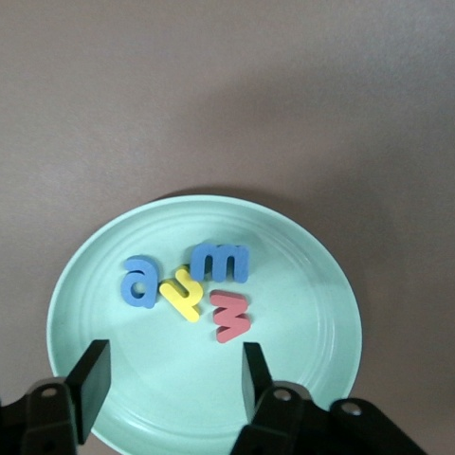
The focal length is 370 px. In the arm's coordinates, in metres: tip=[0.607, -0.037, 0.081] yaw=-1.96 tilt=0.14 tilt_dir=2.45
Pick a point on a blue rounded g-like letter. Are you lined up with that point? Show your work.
Blue rounded g-like letter: pixel (142, 269)
Where the gripper would land: (187, 301)
Error right in the picture ≈ -0.029 m
Error up in the picture ≈ 0.021 m
Picture right, in the arm's axes = (cos(yaw), sin(yaw)) = (cos(-1.96), sin(-1.96)) = (-0.379, -0.925)
Picture up, in the arm's axes = (-sin(yaw), cos(yaw)) = (0.925, -0.379)
Move = error right * picture right + error up * picture up = -0.029 * (-0.379, -0.925) + 0.021 * (0.925, -0.379) = (0.030, 0.019) m
Goal = tip + move = (0.607, -0.037) + (0.030, 0.019) = (0.637, -0.018) m
Length of the move = sqrt(0.030^2 + 0.019^2) = 0.036 m
Lined up (within 0.02 m)? 0.036 >= 0.02, so no
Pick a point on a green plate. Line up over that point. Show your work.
Green plate: pixel (173, 402)
Where the gripper would land: (187, 301)
Error right in the picture ≈ -0.013 m
Error up in the picture ≈ -0.083 m
Picture right, in the arm's axes = (cos(yaw), sin(yaw)) = (cos(-1.96), sin(-1.96)) = (-0.379, -0.925)
Picture up, in the arm's axes = (-sin(yaw), cos(yaw)) = (0.925, -0.379)
Move = error right * picture right + error up * picture up = -0.013 * (-0.379, -0.925) + (-0.083) * (0.925, -0.379) = (-0.072, 0.043) m
Goal = tip + move = (0.607, -0.037) + (-0.072, 0.043) = (0.535, 0.006) m
Length of the move = sqrt((-0.072)^2 + 0.043^2) = 0.084 m
Lined up to begin with (within 0.02 m)? 0.084 >= 0.02, so no
